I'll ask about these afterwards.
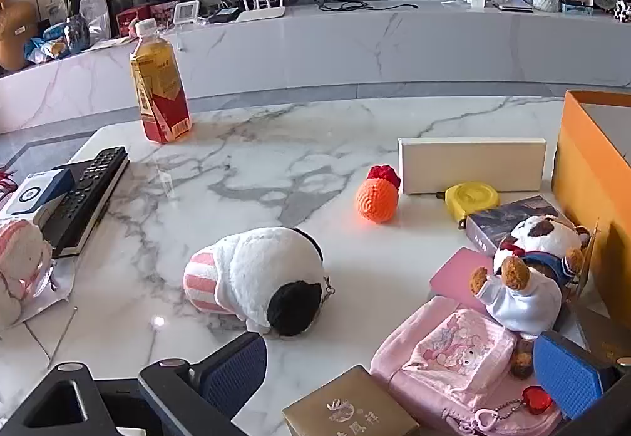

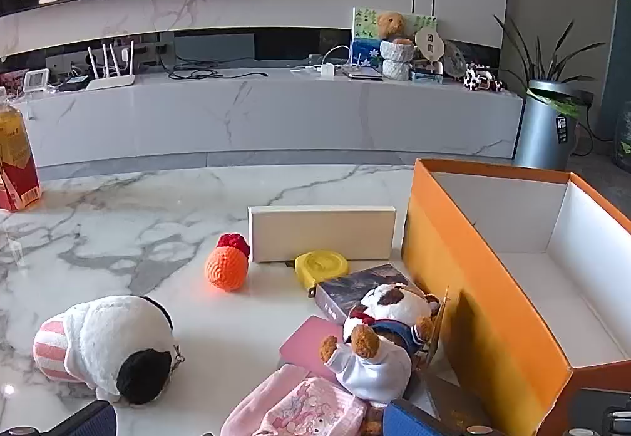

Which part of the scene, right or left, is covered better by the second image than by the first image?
Right.

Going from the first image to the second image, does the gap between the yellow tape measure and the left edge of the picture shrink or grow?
Shrink.

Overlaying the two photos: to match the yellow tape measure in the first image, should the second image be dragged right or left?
Right.

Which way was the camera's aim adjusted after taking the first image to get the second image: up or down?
Up.

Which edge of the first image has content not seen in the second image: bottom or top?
Bottom.

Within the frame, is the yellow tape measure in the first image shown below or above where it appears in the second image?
Above.

